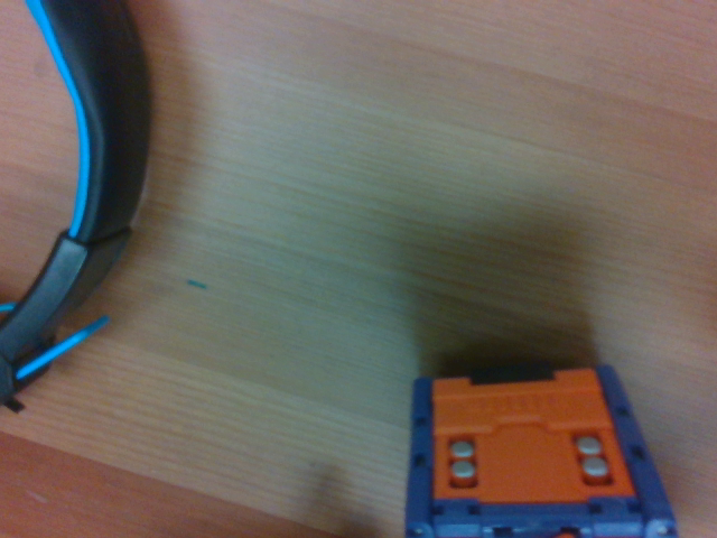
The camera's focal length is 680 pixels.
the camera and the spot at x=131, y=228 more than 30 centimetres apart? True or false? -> False
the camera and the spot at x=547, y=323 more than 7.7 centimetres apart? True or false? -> True
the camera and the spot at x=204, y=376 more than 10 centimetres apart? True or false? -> True
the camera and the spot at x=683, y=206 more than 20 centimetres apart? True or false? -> False
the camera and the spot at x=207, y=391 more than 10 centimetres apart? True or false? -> True
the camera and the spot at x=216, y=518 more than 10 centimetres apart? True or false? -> True
